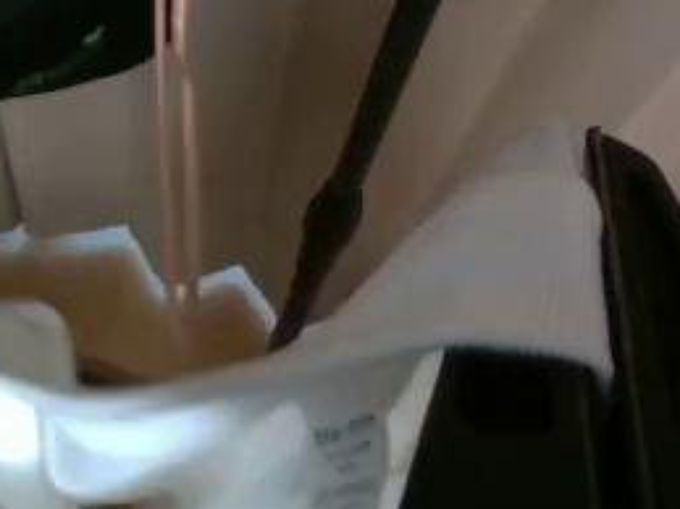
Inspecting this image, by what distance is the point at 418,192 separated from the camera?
1.01m

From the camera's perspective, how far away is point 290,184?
1.14m

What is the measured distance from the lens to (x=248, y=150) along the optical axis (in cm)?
109.8

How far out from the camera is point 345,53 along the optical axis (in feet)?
2.86

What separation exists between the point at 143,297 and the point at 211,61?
0.55m

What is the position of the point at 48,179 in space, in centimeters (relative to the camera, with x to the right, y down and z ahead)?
(-39.3, -10.7, 127.7)

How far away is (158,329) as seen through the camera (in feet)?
4.57

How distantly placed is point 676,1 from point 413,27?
361 mm

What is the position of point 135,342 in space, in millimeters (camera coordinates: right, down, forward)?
(-297, 129, 1376)

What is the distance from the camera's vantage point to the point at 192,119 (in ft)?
3.50

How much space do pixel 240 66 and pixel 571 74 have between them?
1.256 feet

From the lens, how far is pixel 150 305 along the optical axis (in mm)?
1409

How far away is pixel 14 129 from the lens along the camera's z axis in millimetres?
1175

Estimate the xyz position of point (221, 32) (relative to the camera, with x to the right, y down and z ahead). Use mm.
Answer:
(-120, -234, 924)

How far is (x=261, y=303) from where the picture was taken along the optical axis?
143.5 centimetres
